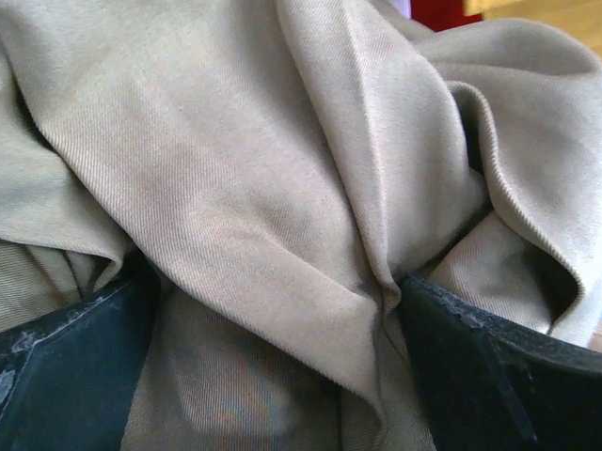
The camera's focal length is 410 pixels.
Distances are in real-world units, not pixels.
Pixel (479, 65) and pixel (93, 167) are thirteen centimetres apart.
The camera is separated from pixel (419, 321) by twelve centimetres.
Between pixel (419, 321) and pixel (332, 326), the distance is three centimetres.
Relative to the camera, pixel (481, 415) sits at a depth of nine centimetres.
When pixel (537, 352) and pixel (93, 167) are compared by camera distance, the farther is pixel (93, 167).
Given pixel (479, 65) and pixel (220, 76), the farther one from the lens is pixel (479, 65).
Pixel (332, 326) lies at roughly eleven centimetres from the camera.
